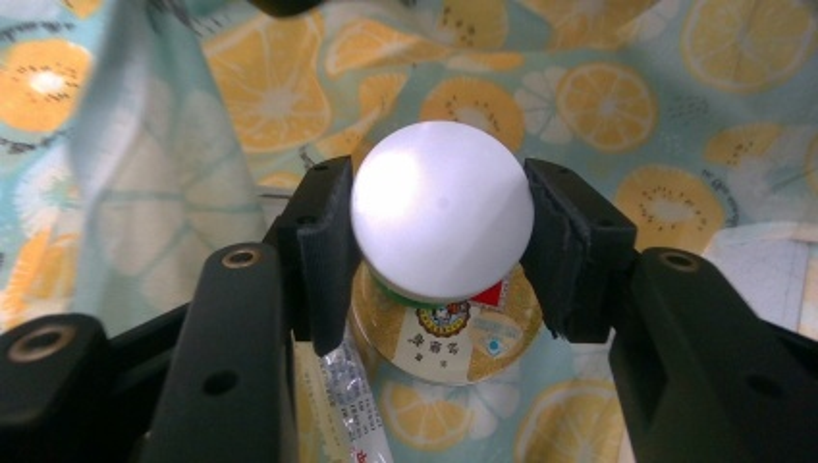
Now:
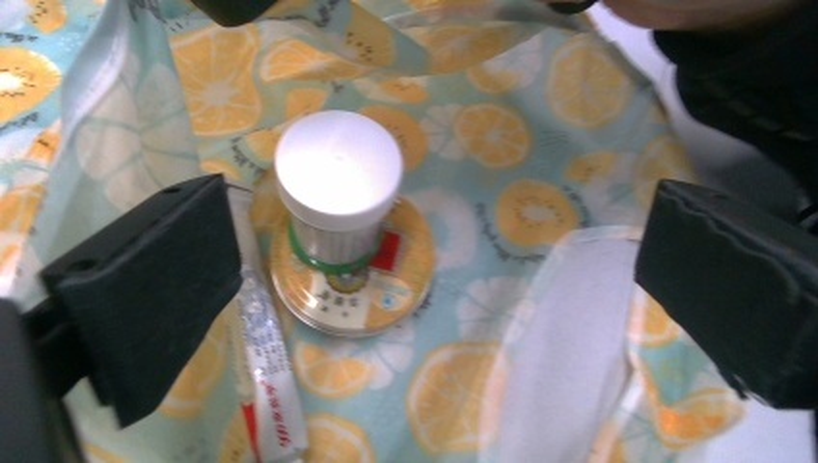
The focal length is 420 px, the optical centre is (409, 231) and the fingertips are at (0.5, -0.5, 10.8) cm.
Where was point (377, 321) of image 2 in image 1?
[482, 370]
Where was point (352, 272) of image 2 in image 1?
[448, 309]
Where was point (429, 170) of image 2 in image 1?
[528, 159]
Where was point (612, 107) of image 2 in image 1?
[786, 62]
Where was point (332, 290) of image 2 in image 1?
[426, 333]
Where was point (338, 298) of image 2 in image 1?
[434, 342]
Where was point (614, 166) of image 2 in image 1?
[778, 144]
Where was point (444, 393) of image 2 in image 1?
[559, 444]
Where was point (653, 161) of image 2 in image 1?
out of view
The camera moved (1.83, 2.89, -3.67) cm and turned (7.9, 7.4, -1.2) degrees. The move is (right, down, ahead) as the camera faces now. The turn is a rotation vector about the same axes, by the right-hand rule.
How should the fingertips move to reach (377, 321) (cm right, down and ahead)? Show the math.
Same point in image 1: (482, 370)
Lens distortion: small
Without the rotation = (482, 370) rotated by (-7.9, -7.4, 1.2) degrees = (426, 436)
Parallax in y = 436 - 321 = 115 px
Pixels from centre = 436 - 231 = 205 px
Depth = (focal length * move down - pixels from centre * move ahead) / parallax = (420 * 2.89 - 205 * (-3.67)) / 115 = (1213.8 - (-752.35)) / 115 = 1966.15 / 115 = 17.1 cm
Right of the camera = (x - centre x) * depth / focal length = (377 - 409) * 17.1 / 420 = -1.3 cm
Down from the camera = (y - centre y) * depth / focal length = (321 - 231) * 17.1 / 420 = 3.7 cm
Offset = (right, down, depth) - fingertips = (-1.3, 3.7, 17.1) - (0.5, -0.5, 10.8) = (-1.8, 4.2, 6.3) cm
Is that point where the fingertips would close? no
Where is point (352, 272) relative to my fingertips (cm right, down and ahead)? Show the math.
Same point in image 1: (448, 309)
Lens distortion: small
Without the rotation = (448, 309) rotated by (-7.9, -7.4, 1.2) degrees = (392, 371)
Parallax in y = 371 - 272 = 99 px
Pixels from centre = 371 - 231 = 140 px
Depth = (focal length * move down - pixels from centre * move ahead) / parallax = (420 * 2.89 - 140 * (-3.67)) / 99 = (1213.8 - (-513.8)) / 99 = 1727.6 / 99 = 17.5 cm
Right of the camera = (x - centre x) * depth / focal length = (352 - 409) * 17.5 / 420 = -2.4 cm
Down from the camera = (y - centre y) * depth / focal length = (272 - 231) * 17.5 / 420 = 1.7 cm
Offset = (right, down, depth) - fingertips = (-2.4, 1.7, 17.5) - (0.5, -0.5, 10.8) = (-2.9, 2.2, 6.7) cm
Is that point where the fingertips would close? no
